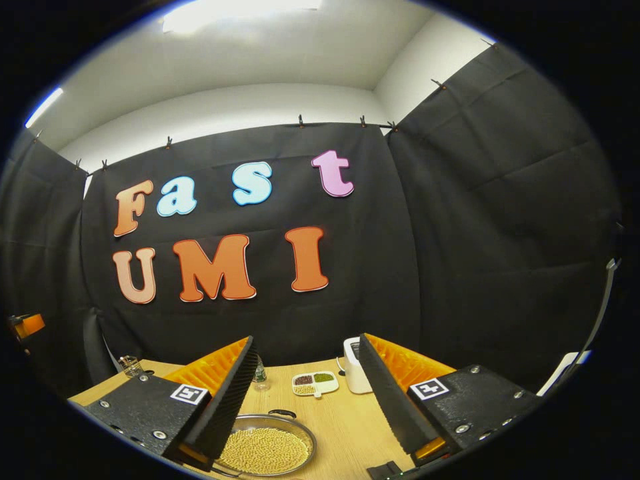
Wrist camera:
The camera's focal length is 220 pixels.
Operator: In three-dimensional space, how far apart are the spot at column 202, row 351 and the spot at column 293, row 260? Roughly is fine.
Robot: Around 66 centimeters.
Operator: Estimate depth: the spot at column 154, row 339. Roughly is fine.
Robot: That's 68 centimeters.
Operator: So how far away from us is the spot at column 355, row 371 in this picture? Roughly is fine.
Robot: The spot at column 355, row 371 sits about 48 centimeters away.
